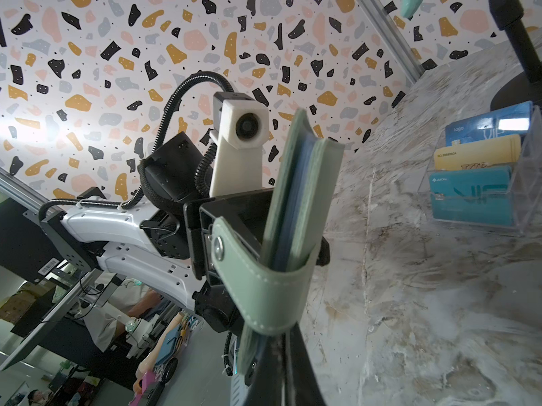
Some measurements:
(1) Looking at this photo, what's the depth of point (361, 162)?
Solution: about 60.5cm
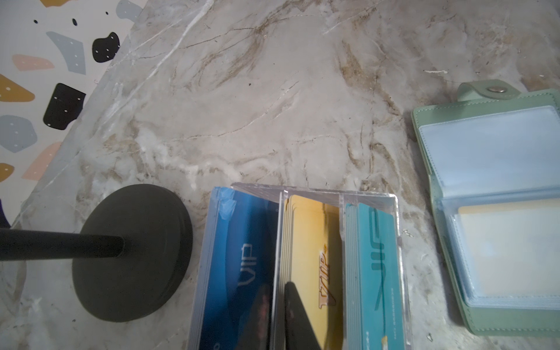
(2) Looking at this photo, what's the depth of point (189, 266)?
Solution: about 17.6cm
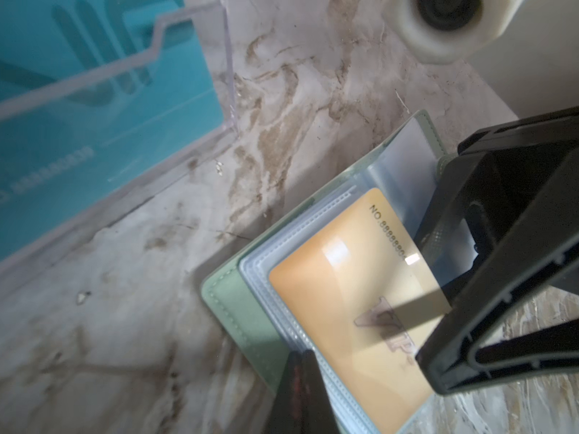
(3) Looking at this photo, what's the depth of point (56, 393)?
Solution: about 7.2cm
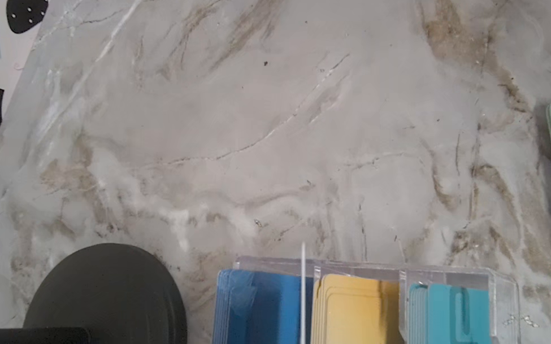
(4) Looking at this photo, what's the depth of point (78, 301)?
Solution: about 23.1cm
